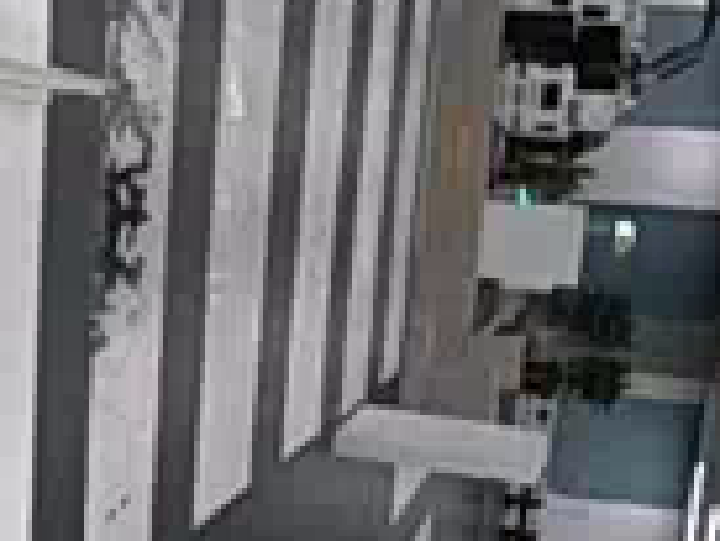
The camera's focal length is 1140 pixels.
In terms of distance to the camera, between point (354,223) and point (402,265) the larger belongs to point (402,265).
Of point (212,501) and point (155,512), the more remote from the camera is point (212,501).
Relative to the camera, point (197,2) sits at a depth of ten feet.
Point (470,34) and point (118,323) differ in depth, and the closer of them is point (118,323).
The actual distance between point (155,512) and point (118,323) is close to two feet.
